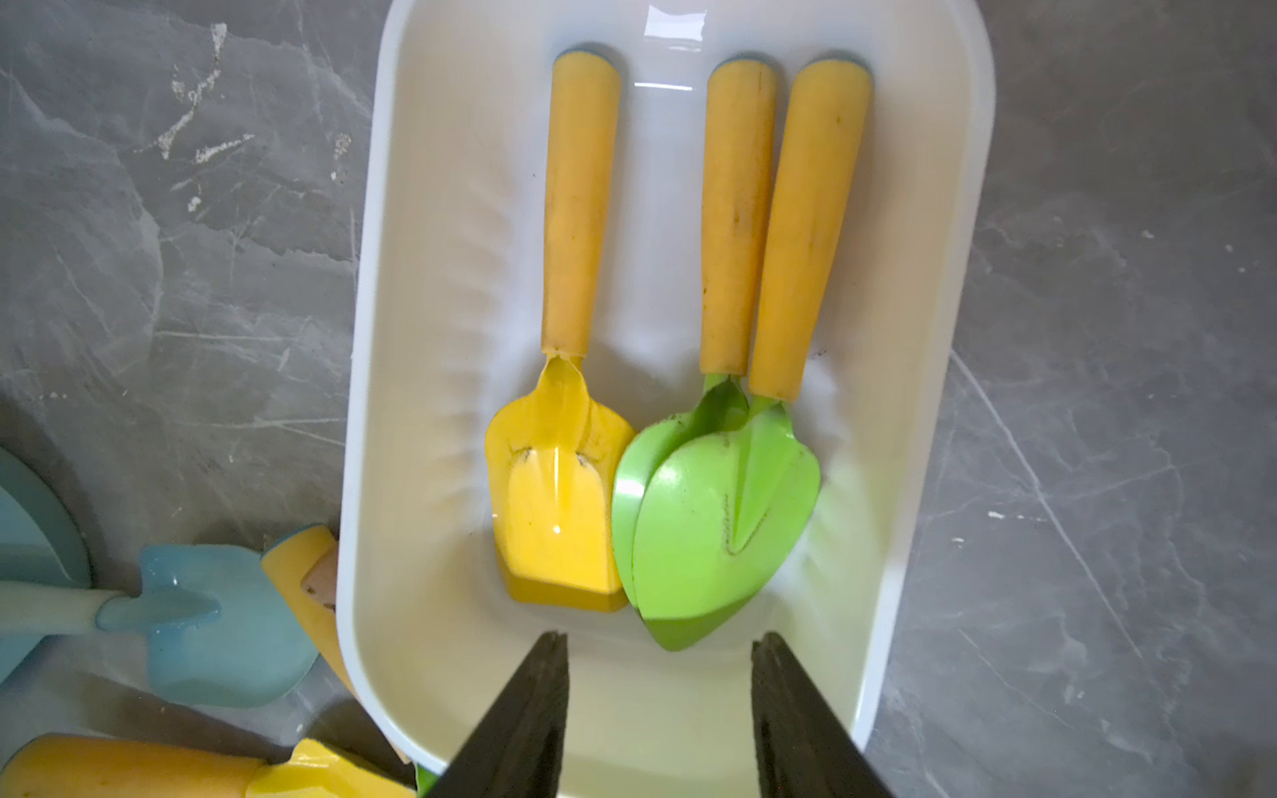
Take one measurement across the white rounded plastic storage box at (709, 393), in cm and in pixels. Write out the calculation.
Real span ≈ 16.4 cm
Edge pixels: (353, 368), (936, 410)
Span in pixels = √((936 - 353)² + (410 - 368)²) = 585 px
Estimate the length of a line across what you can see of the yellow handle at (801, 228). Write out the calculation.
Real span ≈ 2.2 cm
Edge pixels: (769, 221), (838, 236)
Span in pixels = √((838 - 769)² + (236 - 221)²) = 71 px
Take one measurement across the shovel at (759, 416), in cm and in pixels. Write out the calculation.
Real span ≈ 19.2 cm
Edge pixels: (675, 648), (861, 138)
Span in pixels = √((861 - 675)² + (648 - 138)²) = 543 px
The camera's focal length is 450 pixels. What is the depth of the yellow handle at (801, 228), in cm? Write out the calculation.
Distance = focal length · real span / span in pixels = 450 · 2.2 / 71 = 13.9 cm
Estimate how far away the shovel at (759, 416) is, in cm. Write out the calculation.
Distance = focal length · real span / span in pixels = 450 · 19.2 / 543 = 15.9 cm
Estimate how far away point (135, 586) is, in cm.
22.3
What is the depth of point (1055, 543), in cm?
18.4
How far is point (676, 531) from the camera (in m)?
0.162
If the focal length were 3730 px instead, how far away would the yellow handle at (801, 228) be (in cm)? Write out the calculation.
Distance = focal length · real span / span in pixels = 3730 · 2.2 / 71 = 115.6 cm
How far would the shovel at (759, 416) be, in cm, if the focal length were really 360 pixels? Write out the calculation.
Distance = focal length · real span / span in pixels = 360 · 19.2 / 543 = 12.7 cm
